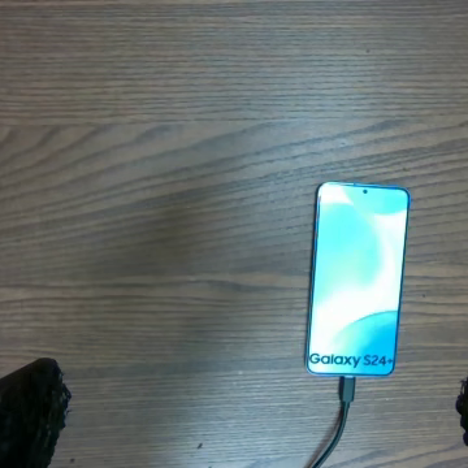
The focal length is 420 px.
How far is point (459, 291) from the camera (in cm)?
36.1
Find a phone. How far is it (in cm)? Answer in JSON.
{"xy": [362, 226], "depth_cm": 34.0}
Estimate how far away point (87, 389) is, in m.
0.343
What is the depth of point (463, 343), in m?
0.365
